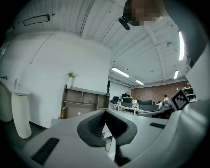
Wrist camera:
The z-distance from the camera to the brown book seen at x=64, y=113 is 570mm.
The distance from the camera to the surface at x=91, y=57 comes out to 1127mm.
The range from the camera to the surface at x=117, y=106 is 3134mm.
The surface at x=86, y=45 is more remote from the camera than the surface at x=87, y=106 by 178mm.
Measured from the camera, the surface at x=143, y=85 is 4148mm away.
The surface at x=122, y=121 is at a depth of 61mm.
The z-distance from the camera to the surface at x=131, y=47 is 1334mm.
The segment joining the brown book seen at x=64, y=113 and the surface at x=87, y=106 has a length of 446mm.
